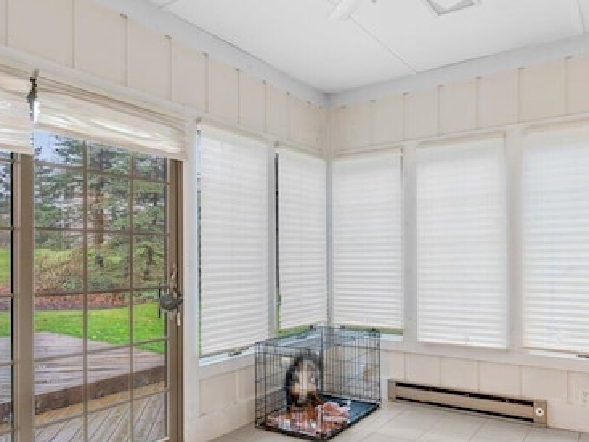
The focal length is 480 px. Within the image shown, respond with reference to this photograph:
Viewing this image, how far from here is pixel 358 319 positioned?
440 centimetres

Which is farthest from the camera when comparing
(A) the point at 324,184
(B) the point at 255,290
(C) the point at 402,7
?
(A) the point at 324,184

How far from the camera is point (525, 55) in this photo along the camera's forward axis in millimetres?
3620

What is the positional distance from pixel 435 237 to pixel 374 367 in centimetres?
126

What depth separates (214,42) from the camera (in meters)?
3.49

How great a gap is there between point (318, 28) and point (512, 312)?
2524 millimetres

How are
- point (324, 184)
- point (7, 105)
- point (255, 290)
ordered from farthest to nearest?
point (324, 184) > point (255, 290) > point (7, 105)

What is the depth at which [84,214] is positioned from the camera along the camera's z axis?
2755mm

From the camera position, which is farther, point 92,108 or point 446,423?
point 446,423

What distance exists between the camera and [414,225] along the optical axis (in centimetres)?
415

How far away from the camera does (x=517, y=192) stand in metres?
3.64

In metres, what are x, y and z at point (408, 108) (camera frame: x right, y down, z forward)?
(1.00, -0.98, 4.21)

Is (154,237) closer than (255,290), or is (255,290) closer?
(154,237)

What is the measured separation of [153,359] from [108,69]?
1.76m

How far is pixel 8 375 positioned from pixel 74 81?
1.54m

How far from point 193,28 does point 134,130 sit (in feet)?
3.02

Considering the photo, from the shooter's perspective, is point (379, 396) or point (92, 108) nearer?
point (92, 108)

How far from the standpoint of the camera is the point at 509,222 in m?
3.66

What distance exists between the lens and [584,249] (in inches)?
131

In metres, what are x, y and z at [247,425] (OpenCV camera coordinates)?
(-0.35, 1.55, 3.62)

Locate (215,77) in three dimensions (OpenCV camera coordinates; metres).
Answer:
(-0.56, -1.02, 3.52)

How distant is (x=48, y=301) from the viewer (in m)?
2.56

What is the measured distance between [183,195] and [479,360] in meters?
2.60
